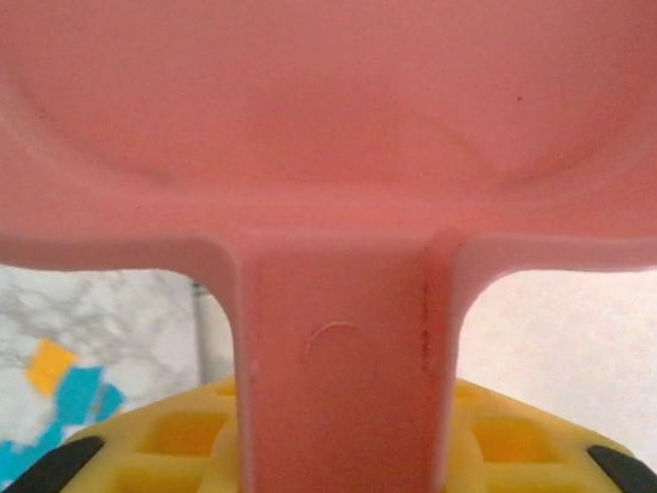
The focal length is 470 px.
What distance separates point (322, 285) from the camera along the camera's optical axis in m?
0.056

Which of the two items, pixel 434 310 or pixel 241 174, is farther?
pixel 241 174

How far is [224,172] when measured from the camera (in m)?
0.089

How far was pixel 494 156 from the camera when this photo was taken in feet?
0.284

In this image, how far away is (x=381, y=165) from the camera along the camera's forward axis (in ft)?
0.292

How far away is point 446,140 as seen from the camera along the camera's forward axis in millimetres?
88

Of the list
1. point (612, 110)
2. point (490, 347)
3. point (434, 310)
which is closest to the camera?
point (434, 310)

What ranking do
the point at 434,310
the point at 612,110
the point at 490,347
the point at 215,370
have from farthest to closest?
the point at 215,370 > the point at 490,347 > the point at 612,110 > the point at 434,310

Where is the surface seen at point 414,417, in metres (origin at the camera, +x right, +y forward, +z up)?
(0.011, 0.058, -0.021)

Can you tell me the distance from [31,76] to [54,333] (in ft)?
1.749

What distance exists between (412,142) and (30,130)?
0.069 metres

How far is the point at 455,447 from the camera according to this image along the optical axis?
0.063 metres

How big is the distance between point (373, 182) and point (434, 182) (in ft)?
0.038

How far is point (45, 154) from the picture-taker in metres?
0.084

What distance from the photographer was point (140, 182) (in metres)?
0.088

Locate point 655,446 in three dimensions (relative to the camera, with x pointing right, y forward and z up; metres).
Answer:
(0.500, 0.702, -0.306)

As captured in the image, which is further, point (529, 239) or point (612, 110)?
point (612, 110)

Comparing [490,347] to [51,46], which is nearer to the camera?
[51,46]

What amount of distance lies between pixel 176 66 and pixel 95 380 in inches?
23.49

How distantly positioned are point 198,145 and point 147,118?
1.1 centimetres

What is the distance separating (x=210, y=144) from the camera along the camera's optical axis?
8.9 centimetres

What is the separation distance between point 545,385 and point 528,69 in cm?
79.2

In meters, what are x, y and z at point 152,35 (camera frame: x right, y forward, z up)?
(-0.032, 0.085, 0.038)
